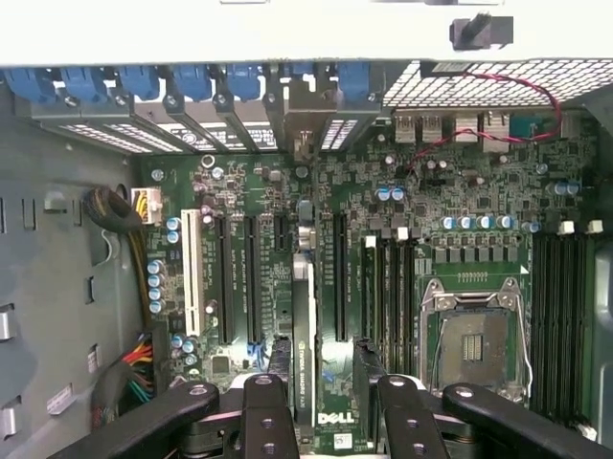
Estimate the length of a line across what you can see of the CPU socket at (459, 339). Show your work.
True size ≈ 7.7 cm
Edge pixels: (420, 339), (526, 339)
Size in pixels = 526 - 420 = 106 px
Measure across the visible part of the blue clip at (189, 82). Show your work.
True size ≈ 1.2 cm
Edge pixels: (177, 86), (209, 77)
Size in pixels = √((209 - 177)² + (86 - 77)²) = 33 px
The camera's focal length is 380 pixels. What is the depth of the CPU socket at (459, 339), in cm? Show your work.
Depth = focal length · true size / size in pixels = 380 · 7.7 / 106 = 27.6 cm
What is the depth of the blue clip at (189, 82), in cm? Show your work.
Depth = focal length · true size / size in pixels = 380 · 1.2 / 33 = 13.8 cm
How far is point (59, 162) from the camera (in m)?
0.182
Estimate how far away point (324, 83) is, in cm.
14.9
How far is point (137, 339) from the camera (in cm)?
24.1
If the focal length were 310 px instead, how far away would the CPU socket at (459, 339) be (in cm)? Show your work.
Depth = focal length · true size / size in pixels = 310 · 7.7 / 106 = 22.5 cm
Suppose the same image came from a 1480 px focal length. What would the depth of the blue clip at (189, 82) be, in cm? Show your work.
Depth = focal length · true size / size in pixels = 1480 · 1.2 / 33 = 53.8 cm
